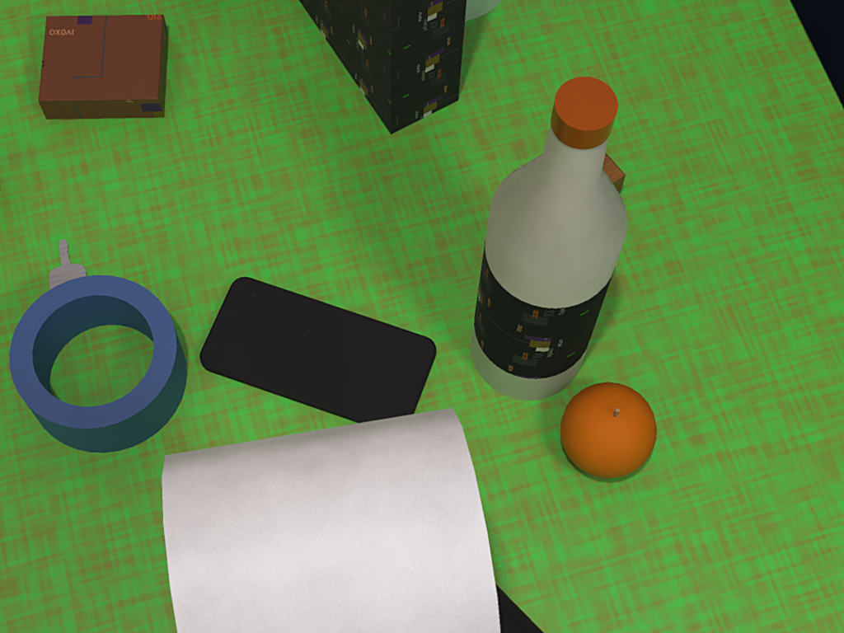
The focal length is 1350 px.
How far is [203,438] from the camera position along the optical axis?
2.885 feet

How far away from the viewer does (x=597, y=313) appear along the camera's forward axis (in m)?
0.81

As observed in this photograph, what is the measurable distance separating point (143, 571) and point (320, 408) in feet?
0.50

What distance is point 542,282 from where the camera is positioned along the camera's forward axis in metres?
0.73

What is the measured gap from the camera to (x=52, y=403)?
83.6 cm

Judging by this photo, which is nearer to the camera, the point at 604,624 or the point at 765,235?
the point at 604,624

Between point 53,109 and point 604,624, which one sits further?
point 53,109

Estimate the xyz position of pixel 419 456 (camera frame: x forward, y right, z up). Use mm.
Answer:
(507, -1, -52)

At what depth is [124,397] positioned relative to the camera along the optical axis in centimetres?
83.8

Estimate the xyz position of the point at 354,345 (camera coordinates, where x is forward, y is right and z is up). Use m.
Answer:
(0.899, -0.045, -0.020)

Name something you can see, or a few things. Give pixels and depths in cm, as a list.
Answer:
- phone [316,353]: 89.6 cm

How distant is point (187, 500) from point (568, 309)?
32.2cm

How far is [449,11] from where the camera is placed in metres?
0.88

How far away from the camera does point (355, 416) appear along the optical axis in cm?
87.9

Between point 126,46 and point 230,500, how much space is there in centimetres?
56.0

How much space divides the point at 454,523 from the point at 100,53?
1.955ft

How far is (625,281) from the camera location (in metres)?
0.93

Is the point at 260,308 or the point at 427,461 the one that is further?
the point at 260,308
